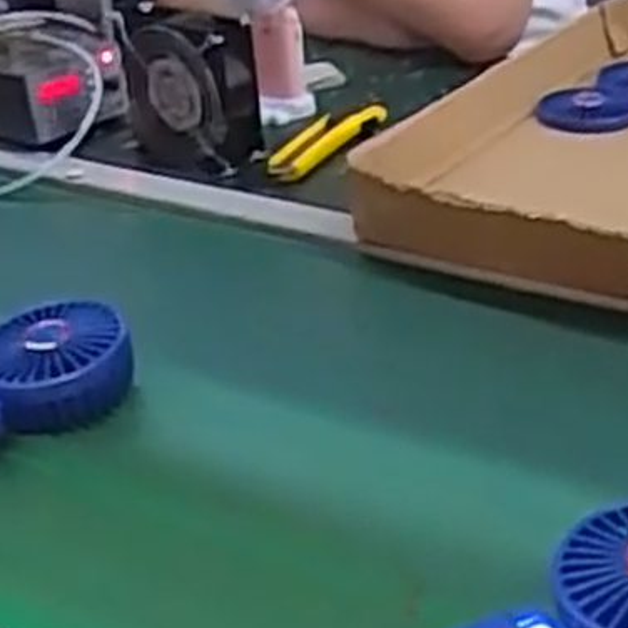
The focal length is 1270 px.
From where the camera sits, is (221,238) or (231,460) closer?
(231,460)

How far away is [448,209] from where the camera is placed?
0.811 meters

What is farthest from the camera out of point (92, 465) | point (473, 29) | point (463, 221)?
point (473, 29)

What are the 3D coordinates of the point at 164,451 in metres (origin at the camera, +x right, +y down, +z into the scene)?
(-0.080, 0.074, 0.691)

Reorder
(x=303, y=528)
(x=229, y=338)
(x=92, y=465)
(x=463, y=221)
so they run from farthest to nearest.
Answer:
(x=229, y=338) > (x=463, y=221) > (x=92, y=465) > (x=303, y=528)

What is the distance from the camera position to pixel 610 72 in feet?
3.647

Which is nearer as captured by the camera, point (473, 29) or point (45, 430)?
point (45, 430)

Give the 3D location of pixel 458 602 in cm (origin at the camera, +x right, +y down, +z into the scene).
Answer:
(6.8, 13.5, 59.3)

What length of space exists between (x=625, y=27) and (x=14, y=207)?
0.585m

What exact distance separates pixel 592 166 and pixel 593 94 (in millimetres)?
97

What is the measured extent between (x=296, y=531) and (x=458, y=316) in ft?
0.845

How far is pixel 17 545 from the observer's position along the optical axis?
25.35 inches

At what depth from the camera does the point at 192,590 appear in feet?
1.991

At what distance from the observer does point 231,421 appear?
70.2cm

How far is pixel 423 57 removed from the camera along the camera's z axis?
1.236 m

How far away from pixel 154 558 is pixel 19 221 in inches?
18.02

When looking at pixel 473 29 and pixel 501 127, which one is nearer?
pixel 501 127

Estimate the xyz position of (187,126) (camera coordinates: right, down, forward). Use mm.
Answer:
(-104, -155, 1055)

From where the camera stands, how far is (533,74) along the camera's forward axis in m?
1.078

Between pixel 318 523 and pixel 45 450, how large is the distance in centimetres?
17.5

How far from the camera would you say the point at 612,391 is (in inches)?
30.41

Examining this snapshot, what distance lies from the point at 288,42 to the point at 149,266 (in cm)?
30.5

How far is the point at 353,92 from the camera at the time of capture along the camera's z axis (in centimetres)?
115.7
